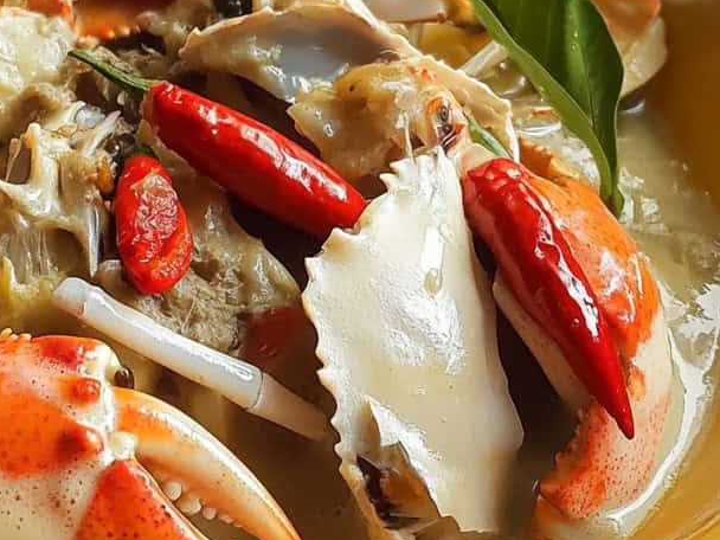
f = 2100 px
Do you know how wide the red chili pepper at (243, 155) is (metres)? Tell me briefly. Around 0.012 m across.
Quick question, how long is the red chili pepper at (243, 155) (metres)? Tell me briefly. About 0.054 m, I think.
